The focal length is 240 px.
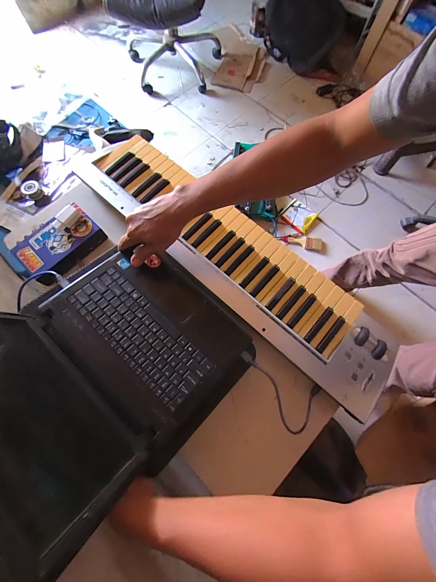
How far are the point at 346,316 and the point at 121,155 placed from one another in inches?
24.65

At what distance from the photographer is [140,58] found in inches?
62.53

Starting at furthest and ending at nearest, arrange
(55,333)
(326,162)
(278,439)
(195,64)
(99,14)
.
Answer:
1. (99,14)
2. (195,64)
3. (278,439)
4. (55,333)
5. (326,162)

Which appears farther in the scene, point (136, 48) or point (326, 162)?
point (136, 48)

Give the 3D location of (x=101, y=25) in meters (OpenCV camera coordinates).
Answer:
(-0.799, -1.813, 1.673)

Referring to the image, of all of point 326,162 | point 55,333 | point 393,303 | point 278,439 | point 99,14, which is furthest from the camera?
point 99,14

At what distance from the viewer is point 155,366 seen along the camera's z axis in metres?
0.389

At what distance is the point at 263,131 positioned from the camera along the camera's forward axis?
1.469m

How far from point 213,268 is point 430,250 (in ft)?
1.741

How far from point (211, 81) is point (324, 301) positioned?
5.601ft

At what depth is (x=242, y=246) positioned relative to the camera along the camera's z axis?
525mm

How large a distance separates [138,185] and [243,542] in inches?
24.66

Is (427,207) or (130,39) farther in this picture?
(130,39)

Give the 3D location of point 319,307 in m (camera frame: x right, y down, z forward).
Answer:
(0.203, 0.033, 0.488)

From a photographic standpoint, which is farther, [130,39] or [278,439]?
[130,39]

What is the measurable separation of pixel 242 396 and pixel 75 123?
1.069 m

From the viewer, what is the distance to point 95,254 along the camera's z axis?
1.890ft

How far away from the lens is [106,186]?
554 mm

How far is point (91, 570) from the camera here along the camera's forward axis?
0.239 m

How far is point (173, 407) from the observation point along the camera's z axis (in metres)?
0.367

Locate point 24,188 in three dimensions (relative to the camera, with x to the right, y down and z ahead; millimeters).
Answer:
(-603, -320, 763)

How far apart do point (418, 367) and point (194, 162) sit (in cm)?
134.7

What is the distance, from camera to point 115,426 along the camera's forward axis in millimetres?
343
